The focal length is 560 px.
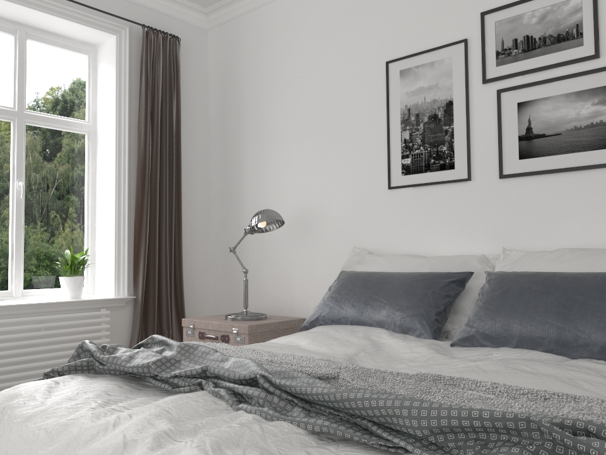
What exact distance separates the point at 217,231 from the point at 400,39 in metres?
2.11

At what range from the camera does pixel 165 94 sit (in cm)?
430

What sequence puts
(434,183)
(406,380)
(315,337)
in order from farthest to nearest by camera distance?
(434,183) → (315,337) → (406,380)

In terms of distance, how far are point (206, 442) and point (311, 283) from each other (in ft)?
8.71

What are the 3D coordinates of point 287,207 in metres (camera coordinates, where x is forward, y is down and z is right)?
(4.08, -0.15, -0.11)

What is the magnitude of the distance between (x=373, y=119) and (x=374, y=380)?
2249 millimetres

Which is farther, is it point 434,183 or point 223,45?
point 223,45

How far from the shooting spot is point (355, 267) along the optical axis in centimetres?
329

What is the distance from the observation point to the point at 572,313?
84.2 inches

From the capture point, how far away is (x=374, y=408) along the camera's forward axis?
1.26m

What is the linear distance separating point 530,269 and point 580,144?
0.69 meters

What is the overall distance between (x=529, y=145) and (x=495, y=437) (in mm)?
2164

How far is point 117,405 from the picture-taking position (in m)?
1.65

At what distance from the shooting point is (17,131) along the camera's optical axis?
154 inches

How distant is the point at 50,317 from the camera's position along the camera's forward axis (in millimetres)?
3576

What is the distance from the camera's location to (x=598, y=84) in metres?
2.70

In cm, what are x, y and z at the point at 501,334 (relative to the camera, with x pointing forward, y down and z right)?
(228, 44, 81)

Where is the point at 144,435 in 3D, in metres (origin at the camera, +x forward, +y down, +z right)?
(1.34, 0.50, -0.38)

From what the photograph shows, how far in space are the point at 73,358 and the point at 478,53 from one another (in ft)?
8.45

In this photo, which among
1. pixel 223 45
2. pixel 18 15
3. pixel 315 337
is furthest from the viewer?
pixel 223 45

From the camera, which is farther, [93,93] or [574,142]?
[93,93]

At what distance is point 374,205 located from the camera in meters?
3.57

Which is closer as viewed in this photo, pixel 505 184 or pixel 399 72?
pixel 505 184
